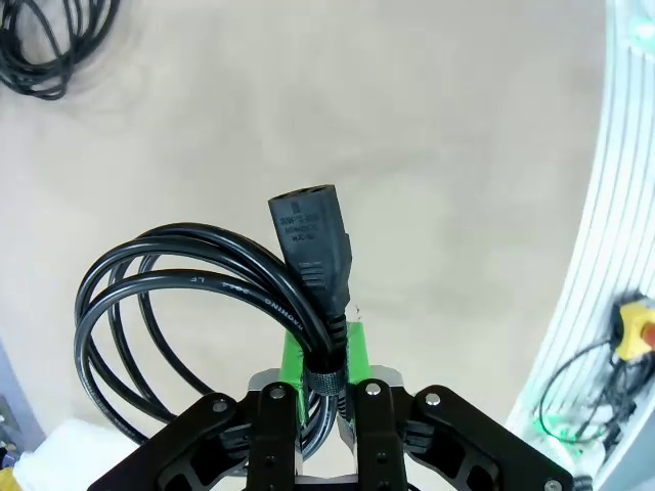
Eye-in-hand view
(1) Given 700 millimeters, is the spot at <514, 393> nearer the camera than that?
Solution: yes
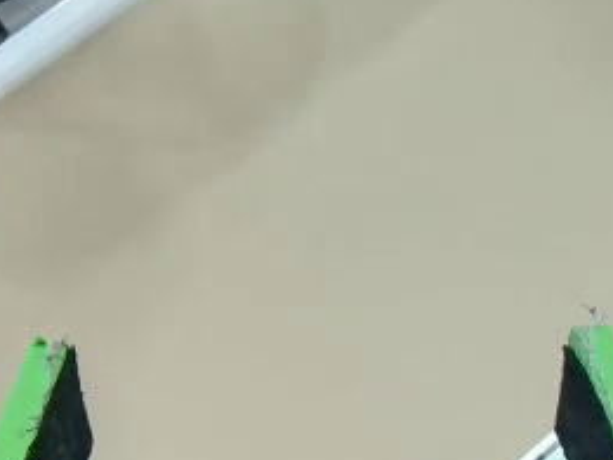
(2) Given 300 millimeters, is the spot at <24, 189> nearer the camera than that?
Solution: no
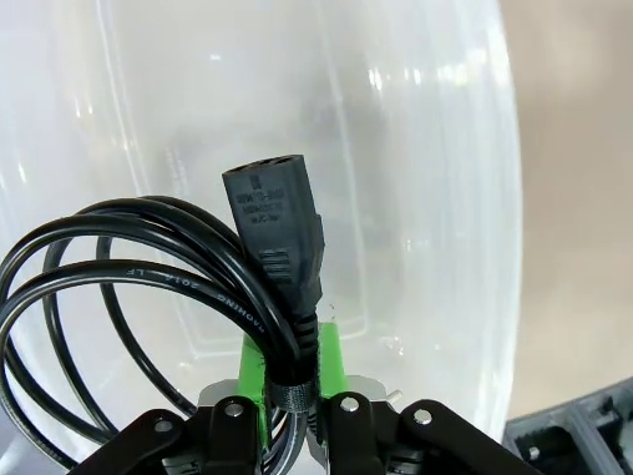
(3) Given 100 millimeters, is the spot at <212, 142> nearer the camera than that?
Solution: no
